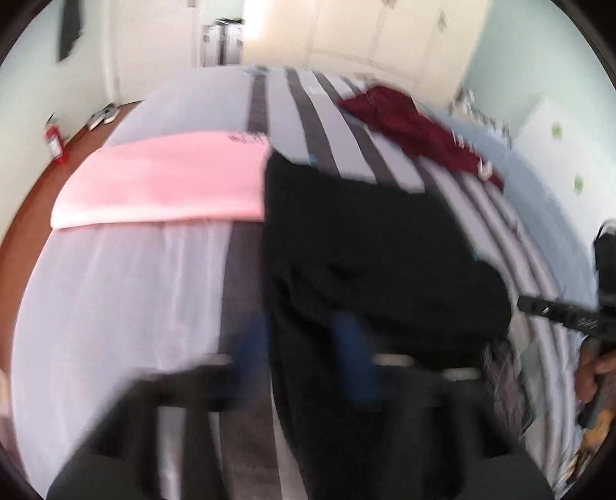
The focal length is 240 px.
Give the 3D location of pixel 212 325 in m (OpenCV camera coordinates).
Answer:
(-0.069, 0.057, 0.167)

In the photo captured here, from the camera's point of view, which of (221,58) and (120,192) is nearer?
(120,192)

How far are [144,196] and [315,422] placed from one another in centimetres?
25.1

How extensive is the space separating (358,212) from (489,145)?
43.90 inches

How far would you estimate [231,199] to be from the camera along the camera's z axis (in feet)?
0.730

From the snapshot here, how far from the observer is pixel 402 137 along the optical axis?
1.356ft

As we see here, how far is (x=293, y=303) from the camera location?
17.3 cm

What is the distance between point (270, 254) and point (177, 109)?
382mm

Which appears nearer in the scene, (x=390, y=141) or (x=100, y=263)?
(x=100, y=263)

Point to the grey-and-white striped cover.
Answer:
(116,292)

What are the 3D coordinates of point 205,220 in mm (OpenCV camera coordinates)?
(-96, -30, 220)

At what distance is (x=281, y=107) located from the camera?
40.3 cm

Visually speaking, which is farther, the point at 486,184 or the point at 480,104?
the point at 480,104

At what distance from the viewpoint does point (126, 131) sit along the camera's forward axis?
28.7cm

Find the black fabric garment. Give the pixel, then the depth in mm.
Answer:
(370, 246), 220 mm

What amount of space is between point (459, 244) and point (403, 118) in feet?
1.027

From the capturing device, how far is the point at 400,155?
1.306 ft

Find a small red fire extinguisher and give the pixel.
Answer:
(54, 139)

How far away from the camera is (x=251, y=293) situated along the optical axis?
7.41 inches

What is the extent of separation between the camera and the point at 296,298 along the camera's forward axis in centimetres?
17.5

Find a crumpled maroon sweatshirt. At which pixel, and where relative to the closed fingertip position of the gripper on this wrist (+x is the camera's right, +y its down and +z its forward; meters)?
(416, 131), offset (0.228, -0.275, 0.262)
